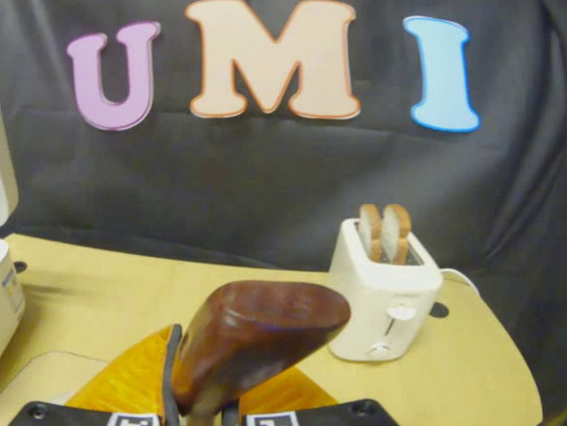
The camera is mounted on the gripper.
**Question:** For this image, is the surface at (365, 203) less than 40 cm away from the camera? Format: JSON
**Answer:** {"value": false}

**Question:** need distance the surface at (175, 151) to the surface at (239, 136)
[cm] A rough figure will do. Format: JSON
**Answer:** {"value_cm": 14}

**Question:** Depth of the surface at (175, 151) from the viewer (cm)? A rough figure will do. Format: JSON
**Answer:** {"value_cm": 62}

**Question:** When you look at this photo, can you tell me which of the two, the surface at (119, 326) or the surface at (239, 136), is positioned farther away from the camera that took it? Format: JSON
**Answer:** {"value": "surface at (239, 136)"}

**Question:** Find the distance between the surface at (151, 227) and the surface at (415, 181). [cm] A rough figure will do. Format: JSON
**Answer:** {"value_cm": 61}

**Question:** Estimate how far from the lens the surface at (180, 180) is. [cm] A rough figure will do. Format: JSON
**Answer:** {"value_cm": 64}

**Question:** I'd like the distance from the camera to the surface at (415, 181). [cm] A rough figure will do. Format: JSON
**Answer:** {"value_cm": 62}

**Question:** Estimate the real-world distance between the surface at (365, 203) and the surface at (119, 326). [cm] A rough figure will do. Format: JSON
**Answer:** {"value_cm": 54}

